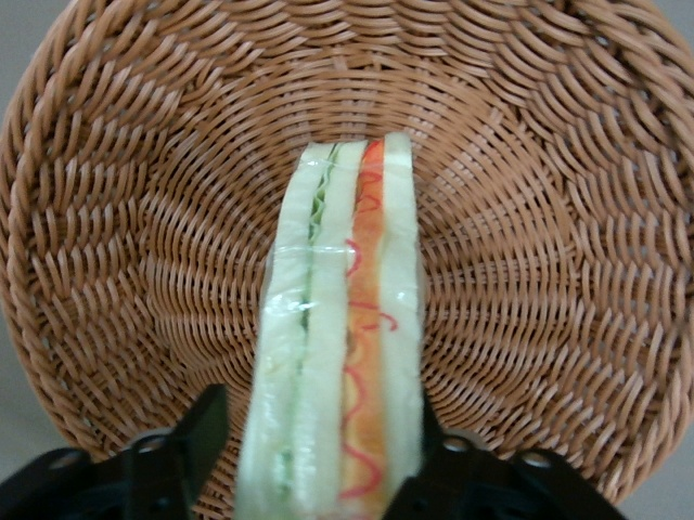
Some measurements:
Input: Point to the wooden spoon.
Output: I can't find the wooden spoon in this picture.
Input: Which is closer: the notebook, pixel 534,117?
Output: I can't answer that: there isn't a notebook in the photo.
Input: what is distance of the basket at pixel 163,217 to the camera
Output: 8.2 inches
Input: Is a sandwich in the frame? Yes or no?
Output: Yes
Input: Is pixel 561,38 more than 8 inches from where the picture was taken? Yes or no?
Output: No
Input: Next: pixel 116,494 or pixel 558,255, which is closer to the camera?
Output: Pixel 116,494
